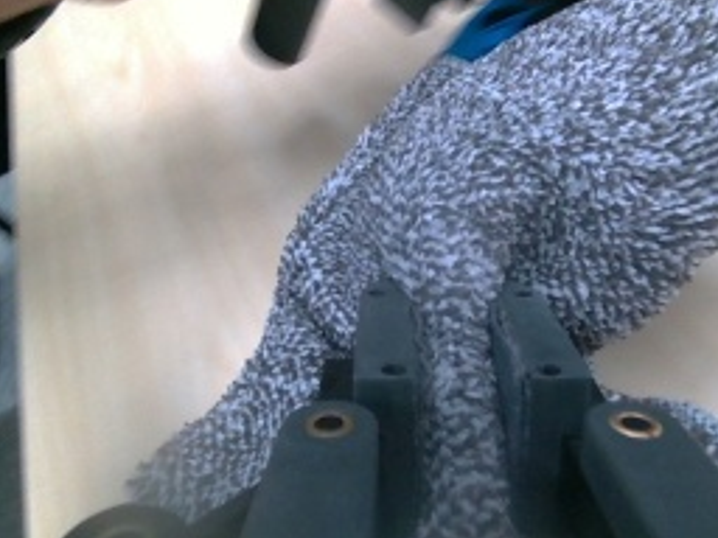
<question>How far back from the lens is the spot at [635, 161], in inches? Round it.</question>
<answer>4</answer>
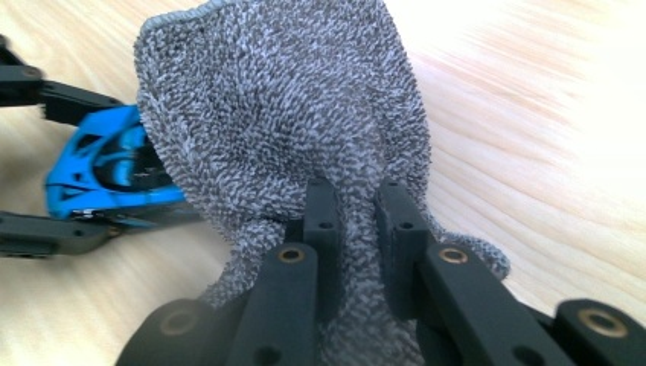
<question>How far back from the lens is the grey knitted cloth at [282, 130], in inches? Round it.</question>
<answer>4</answer>
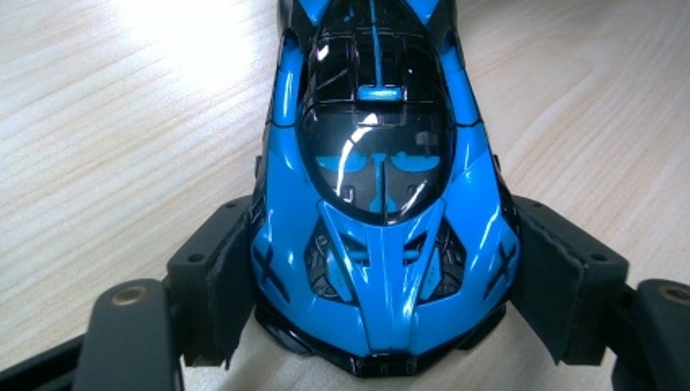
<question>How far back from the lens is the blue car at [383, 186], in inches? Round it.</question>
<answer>3</answer>
